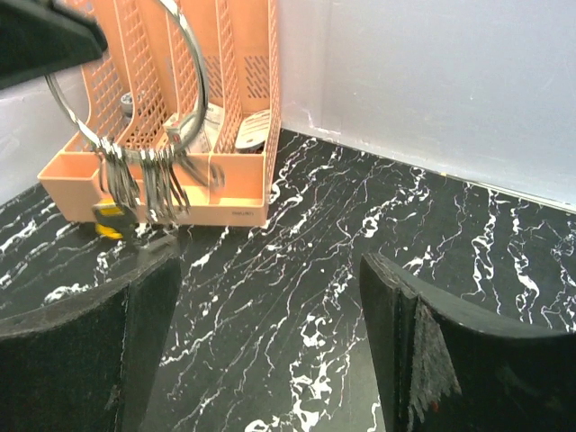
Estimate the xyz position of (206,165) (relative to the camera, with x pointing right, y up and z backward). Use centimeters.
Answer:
(-12.5, 8.2, -53.7)

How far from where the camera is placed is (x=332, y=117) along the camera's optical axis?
2.307ft

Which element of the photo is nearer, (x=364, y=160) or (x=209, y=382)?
(x=209, y=382)

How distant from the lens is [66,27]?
0.149m

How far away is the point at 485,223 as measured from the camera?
53.2 cm

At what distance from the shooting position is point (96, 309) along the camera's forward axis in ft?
0.285

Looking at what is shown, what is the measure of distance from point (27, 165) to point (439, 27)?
29.09 inches

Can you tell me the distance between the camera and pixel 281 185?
0.612 metres

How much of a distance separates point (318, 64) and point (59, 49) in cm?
56.5

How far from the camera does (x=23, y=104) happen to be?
0.605m

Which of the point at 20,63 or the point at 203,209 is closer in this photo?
the point at 20,63

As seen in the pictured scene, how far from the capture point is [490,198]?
1.879 feet

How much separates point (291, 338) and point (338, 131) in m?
0.445

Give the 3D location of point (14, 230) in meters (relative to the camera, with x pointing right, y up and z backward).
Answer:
(-0.433, -0.018, -0.553)

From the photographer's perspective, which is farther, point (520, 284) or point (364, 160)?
point (364, 160)

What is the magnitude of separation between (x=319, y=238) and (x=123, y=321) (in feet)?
1.424

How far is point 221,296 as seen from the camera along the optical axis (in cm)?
45.6
